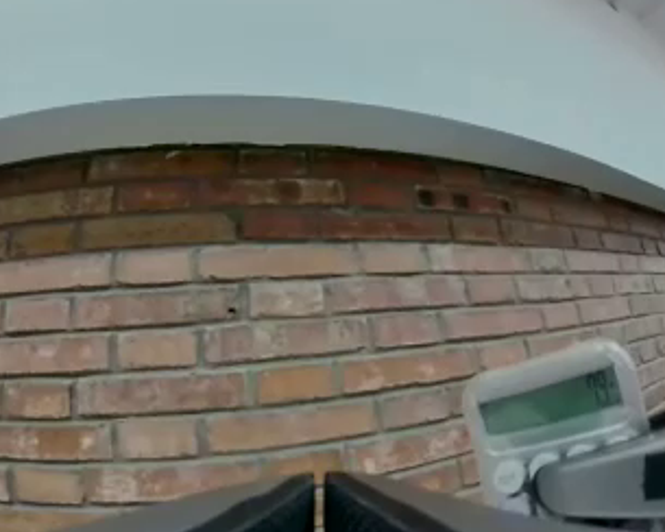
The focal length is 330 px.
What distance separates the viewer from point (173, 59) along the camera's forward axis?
1.204 feet

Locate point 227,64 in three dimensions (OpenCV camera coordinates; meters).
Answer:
(-0.128, -0.260, 0.384)

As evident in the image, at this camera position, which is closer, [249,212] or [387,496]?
[387,496]

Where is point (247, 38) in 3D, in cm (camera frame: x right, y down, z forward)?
(-11.1, -31.6, 40.8)

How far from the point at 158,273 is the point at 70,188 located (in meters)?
0.208

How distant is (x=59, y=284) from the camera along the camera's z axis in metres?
0.375

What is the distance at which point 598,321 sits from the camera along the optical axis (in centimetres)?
60.8

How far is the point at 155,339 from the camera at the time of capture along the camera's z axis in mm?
386

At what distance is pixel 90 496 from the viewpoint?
292 millimetres

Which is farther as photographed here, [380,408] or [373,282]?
[373,282]

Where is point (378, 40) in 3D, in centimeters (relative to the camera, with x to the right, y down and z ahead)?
(7.2, -35.0, 47.1)

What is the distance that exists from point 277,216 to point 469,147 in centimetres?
33.6

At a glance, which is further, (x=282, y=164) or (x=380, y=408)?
(x=282, y=164)

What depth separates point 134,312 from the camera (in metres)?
0.390

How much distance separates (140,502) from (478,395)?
41.7 centimetres

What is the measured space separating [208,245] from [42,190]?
29.0cm

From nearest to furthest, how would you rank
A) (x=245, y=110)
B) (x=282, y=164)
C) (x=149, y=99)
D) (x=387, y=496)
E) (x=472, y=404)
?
(x=387, y=496) < (x=472, y=404) < (x=149, y=99) < (x=245, y=110) < (x=282, y=164)

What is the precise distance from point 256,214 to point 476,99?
1.276ft

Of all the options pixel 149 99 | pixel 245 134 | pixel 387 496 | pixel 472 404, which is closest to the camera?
pixel 387 496

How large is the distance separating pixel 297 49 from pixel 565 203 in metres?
0.659

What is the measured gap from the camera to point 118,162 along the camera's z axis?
0.453 metres

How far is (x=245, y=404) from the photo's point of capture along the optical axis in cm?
38.6

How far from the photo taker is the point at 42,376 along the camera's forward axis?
330 mm
